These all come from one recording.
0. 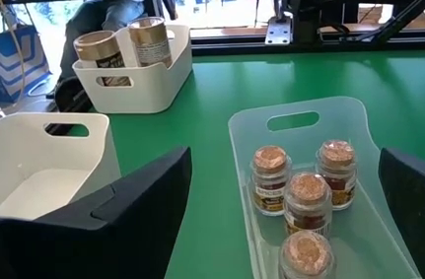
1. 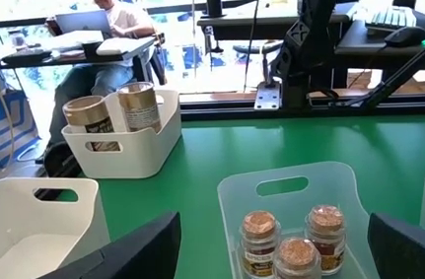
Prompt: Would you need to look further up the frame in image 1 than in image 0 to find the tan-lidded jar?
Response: no

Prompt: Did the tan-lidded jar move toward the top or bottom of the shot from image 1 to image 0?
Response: top

